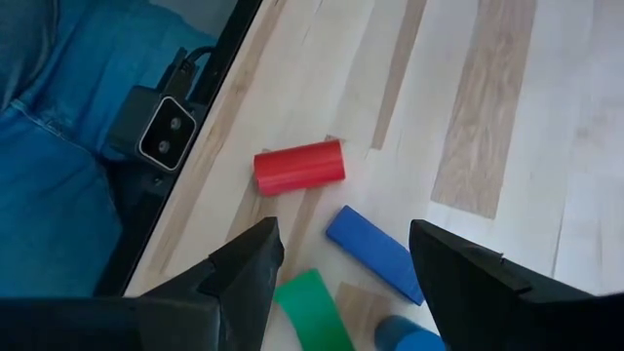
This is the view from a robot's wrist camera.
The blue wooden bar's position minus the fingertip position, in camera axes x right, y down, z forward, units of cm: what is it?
(2.7, 3.0, 9.6)
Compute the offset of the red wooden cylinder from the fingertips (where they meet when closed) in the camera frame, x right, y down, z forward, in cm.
(-2.2, -2.5, 10.3)
